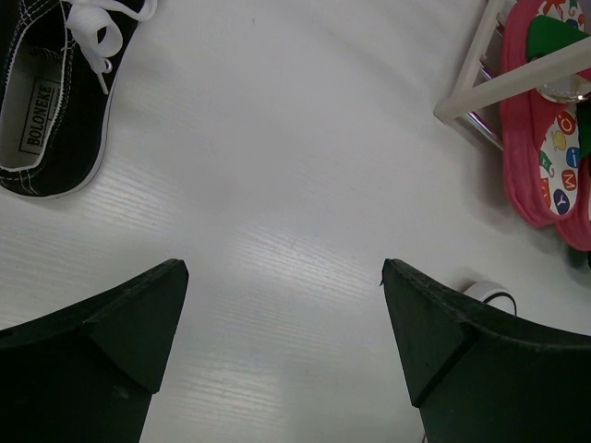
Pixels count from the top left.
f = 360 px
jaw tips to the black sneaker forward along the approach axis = 10.1 centimeters
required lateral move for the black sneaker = left
